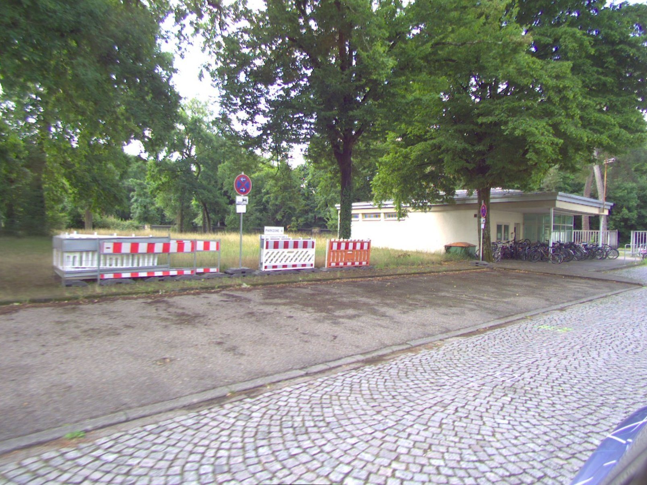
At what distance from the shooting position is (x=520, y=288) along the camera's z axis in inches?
491

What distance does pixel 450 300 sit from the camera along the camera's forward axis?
9.81m

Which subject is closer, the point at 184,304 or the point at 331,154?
the point at 184,304

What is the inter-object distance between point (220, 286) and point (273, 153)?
799 cm

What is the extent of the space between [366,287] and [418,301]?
1912mm

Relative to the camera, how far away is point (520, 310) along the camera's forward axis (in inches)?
354

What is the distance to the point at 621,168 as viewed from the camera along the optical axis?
46.7 metres

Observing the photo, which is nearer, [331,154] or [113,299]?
[113,299]

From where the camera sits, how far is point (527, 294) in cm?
1123

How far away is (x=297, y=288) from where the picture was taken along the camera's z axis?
10346mm

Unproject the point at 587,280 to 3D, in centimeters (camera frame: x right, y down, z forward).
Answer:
(971, 135, 1550)

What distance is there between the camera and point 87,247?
29.6 feet

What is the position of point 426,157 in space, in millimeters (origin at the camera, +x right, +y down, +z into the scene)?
(5434, -4341, 21657)

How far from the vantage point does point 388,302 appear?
9.01 metres

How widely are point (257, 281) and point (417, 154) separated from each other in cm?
1243

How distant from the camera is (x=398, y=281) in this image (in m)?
12.8

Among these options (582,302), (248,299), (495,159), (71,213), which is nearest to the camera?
(248,299)

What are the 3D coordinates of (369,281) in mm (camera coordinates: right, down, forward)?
(1413, 1156, 12597)

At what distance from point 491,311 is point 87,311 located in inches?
310

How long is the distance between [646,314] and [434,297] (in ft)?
13.9

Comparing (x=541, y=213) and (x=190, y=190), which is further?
(x=190, y=190)

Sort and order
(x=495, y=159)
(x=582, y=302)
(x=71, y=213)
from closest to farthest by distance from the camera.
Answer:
1. (x=582, y=302)
2. (x=495, y=159)
3. (x=71, y=213)

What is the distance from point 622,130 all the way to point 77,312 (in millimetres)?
19099
